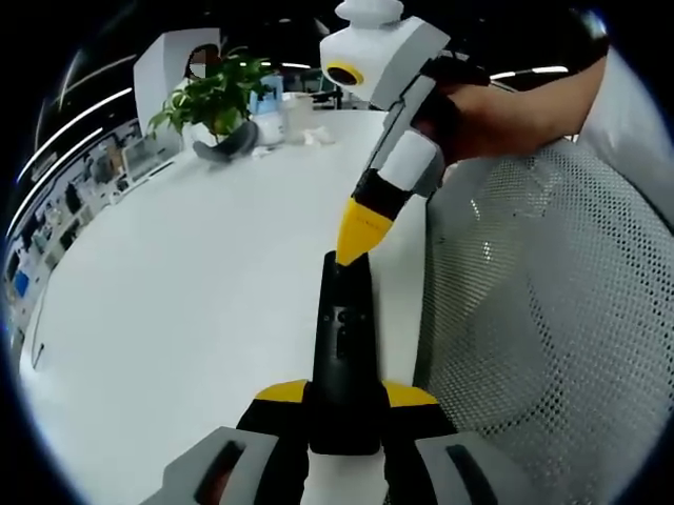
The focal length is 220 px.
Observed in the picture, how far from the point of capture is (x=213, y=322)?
15.3 centimetres

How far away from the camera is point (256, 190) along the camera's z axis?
0.31 metres

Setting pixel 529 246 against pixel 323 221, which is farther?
pixel 323 221

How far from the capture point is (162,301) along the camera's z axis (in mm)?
165

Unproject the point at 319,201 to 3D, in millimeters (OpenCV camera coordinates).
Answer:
(-37, -89, 272)

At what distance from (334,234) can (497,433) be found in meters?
0.22

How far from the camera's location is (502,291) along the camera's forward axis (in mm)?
134

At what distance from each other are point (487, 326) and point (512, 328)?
0.071ft

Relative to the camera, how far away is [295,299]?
6.68 inches

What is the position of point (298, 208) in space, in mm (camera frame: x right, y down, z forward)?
(-62, -77, 262)

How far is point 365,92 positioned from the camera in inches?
4.66

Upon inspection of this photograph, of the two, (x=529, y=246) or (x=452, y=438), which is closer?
(x=452, y=438)

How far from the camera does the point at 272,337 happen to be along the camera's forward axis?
0.15 m

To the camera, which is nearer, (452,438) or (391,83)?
(452,438)

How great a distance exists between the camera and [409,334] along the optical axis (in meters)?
0.15

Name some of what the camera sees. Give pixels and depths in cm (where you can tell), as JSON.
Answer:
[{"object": "long black remote control", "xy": [345, 347], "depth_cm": 11.6}, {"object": "white table", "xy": [190, 275], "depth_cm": 18.9}, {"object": "potted plant", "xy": [216, 100]}]

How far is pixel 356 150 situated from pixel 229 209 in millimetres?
298

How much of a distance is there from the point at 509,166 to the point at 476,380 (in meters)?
0.18
